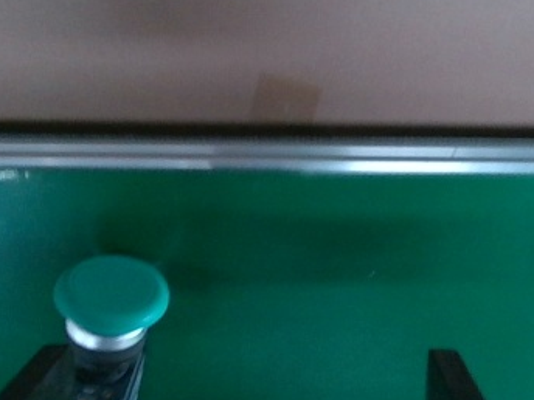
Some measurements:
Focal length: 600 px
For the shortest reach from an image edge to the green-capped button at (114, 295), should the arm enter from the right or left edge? Left.
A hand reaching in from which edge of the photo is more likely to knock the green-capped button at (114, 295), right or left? Left.
